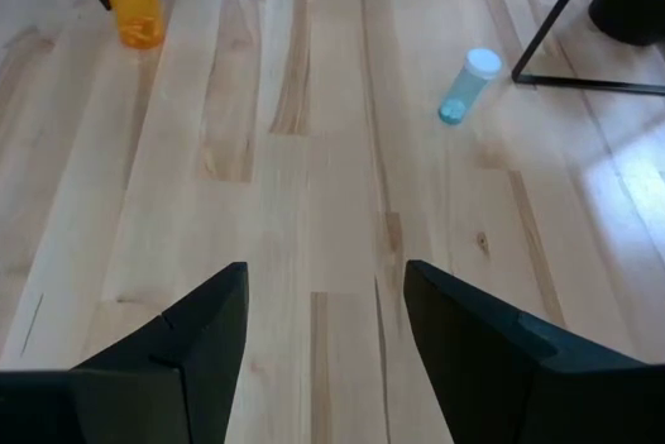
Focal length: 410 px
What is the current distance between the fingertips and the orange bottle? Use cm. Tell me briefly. About 33 cm straight-line.
